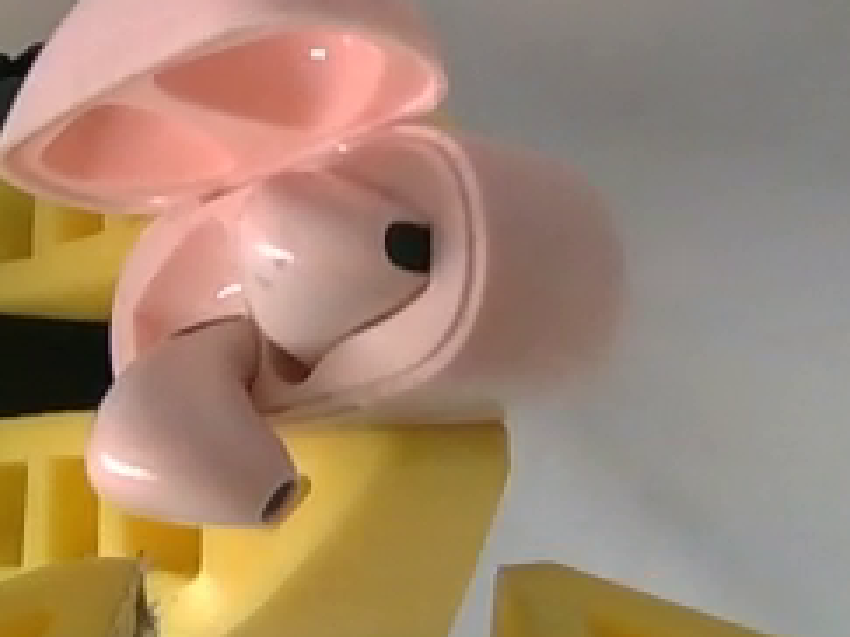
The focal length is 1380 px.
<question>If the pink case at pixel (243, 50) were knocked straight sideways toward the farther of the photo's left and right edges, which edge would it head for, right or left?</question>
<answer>right</answer>
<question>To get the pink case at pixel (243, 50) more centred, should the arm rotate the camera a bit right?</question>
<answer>no</answer>
